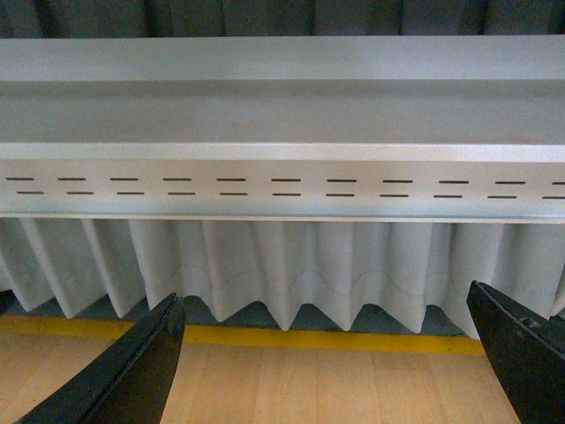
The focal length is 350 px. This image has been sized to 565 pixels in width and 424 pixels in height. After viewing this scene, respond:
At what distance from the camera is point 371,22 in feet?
1.781

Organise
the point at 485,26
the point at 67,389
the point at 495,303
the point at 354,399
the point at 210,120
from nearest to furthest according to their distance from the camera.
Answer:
the point at 67,389, the point at 495,303, the point at 210,120, the point at 485,26, the point at 354,399

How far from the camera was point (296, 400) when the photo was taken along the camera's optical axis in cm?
68.5

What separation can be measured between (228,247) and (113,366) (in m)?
0.698

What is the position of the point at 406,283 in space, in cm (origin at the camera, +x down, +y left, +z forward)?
(14.5, -26.5, 75.2)

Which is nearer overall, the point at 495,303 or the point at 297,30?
the point at 495,303

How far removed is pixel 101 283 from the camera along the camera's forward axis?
801 millimetres

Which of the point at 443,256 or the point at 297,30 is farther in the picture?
the point at 443,256

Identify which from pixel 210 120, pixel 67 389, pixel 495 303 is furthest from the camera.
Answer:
pixel 210 120

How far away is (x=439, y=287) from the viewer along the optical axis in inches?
29.29

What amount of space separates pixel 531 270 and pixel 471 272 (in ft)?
0.367

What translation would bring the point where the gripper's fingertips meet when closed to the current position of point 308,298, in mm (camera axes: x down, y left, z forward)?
(154, -48, 659)

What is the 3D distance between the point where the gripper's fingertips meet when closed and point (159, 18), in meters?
0.604

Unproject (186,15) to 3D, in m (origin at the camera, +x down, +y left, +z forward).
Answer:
(-0.315, 0.151, 0.547)

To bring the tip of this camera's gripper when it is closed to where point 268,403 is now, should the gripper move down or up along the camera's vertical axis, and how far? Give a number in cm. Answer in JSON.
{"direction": "down", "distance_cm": 34.3}

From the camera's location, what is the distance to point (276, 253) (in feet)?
2.449

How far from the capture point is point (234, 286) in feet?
2.503

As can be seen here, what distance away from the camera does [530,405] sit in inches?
3.05

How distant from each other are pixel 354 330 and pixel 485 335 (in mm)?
746

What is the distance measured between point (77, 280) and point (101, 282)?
0.167 feet

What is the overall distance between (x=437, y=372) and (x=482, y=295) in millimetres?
739

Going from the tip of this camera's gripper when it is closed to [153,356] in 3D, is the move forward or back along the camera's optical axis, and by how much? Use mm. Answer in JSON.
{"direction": "back", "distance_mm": 21}

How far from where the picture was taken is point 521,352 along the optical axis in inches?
3.09

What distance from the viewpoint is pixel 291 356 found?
750 mm

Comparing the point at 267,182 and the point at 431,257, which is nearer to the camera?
the point at 267,182

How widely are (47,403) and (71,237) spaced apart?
2.854 ft

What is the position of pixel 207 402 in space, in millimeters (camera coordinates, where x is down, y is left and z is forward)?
(367, 148, 689)
